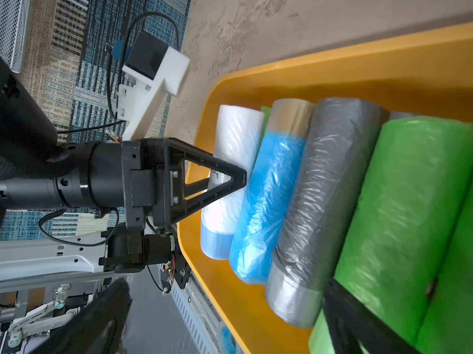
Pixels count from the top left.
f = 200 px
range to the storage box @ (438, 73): 124 millimeters
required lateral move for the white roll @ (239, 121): right
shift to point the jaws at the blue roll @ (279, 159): right by 44 millimeters; up by 25 millimeters
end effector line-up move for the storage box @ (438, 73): right by 132 millimeters; up by 86 millimeters
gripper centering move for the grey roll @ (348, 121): right by 77 millimeters; up by 61 millimeters
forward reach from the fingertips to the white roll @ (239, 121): 127 millimeters
